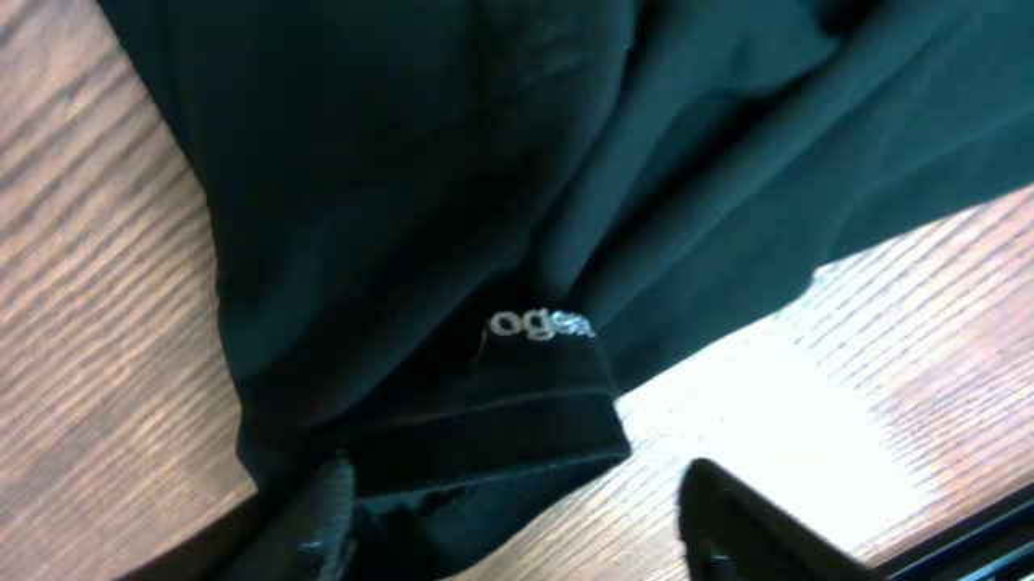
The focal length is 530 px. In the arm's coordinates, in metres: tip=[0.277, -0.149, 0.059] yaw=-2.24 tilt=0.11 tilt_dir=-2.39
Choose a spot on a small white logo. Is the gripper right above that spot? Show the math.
Small white logo: at (540, 323)
Going straight down, the gripper lands at: (505, 411)
Gap right in the picture ≈ 0.010 m
Gap up in the picture ≈ 0.012 m
Picture right, in the arm's axes = (cos(yaw), sin(yaw)) = (cos(-2.24), sin(-2.24)) = (-0.620, -0.784)
Picture up, in the arm's axes = (-sin(yaw), cos(yaw)) = (0.784, -0.620)
Move = gap right × picture right + gap up × picture up = 0.010 × (-0.620, -0.784) + 0.012 × (0.784, -0.620) = (0.003, -0.015) m
Goal = tip + move = (0.277, -0.149) + (0.003, -0.015) = (0.280, -0.164) m
Distance to move = √(0.003² + (-0.015)²) = 0.015 m
Lined up (within 0.02 m)? 0.015 < 0.02, so yes
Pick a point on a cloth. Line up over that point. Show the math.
Cloth: at (537, 160)
Going straight down, the gripper lands at: (505, 411)
Gap right in the picture ≈ 0.009 m
Gap up in the picture ≈ 0.049 m
Picture right, in the arm's axes = (cos(yaw), sin(yaw)) = (cos(-2.24), sin(-2.24)) = (-0.620, -0.784)
Picture up, in the arm's axes = (-sin(yaw), cos(yaw)) = (0.784, -0.620)
Move = gap right × picture right + gap up × picture up = 0.009 × (-0.620, -0.784) + 0.049 × (0.784, -0.620) = (0.033, -0.037) m
Goal = tip + move = (0.277, -0.149) + (0.033, -0.037) = (0.310, -0.186) m
Distance to move = √(0.033² + (-0.037)²) = 0.050 m
Lined up to begin with (within 0.02 m)? 0.050 ≥ 0.02, so no
